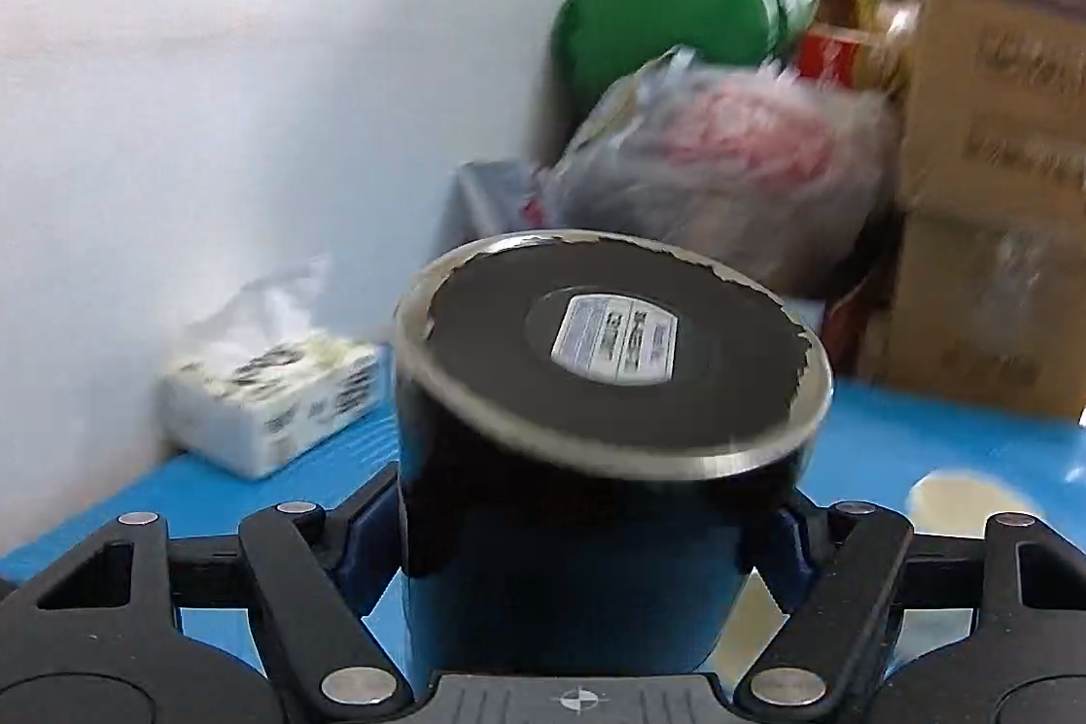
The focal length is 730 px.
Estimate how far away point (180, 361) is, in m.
0.419
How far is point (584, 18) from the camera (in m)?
0.849
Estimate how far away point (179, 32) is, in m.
0.364
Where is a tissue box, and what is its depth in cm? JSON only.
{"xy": [250, 421], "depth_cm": 38.3}
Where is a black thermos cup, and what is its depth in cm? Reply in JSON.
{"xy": [607, 403], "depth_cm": 9.4}
